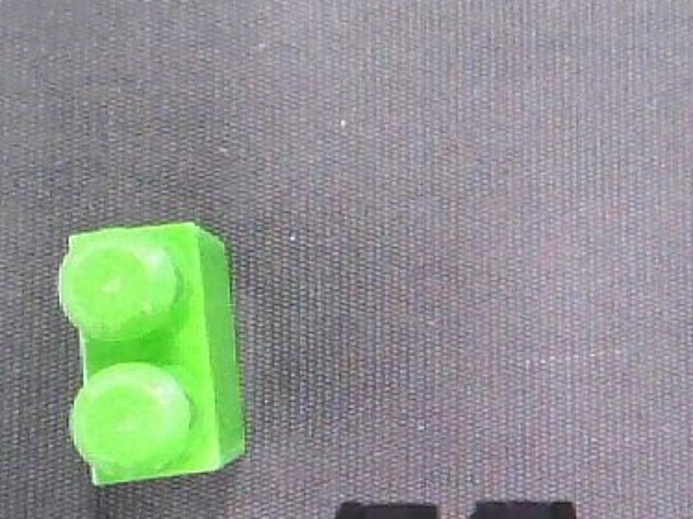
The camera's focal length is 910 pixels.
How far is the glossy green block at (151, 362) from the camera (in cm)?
21.1
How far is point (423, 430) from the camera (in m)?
0.26
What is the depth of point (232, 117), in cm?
25.7
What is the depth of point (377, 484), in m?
0.25
